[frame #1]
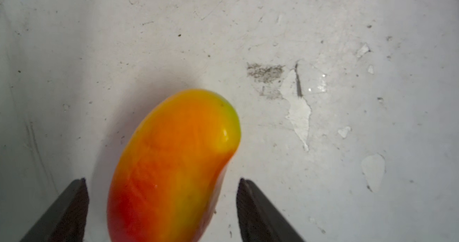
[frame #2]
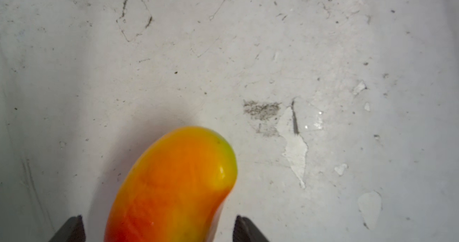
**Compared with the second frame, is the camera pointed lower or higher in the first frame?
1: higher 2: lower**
2

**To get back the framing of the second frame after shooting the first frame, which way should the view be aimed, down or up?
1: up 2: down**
1

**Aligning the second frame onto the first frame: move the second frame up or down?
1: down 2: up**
2

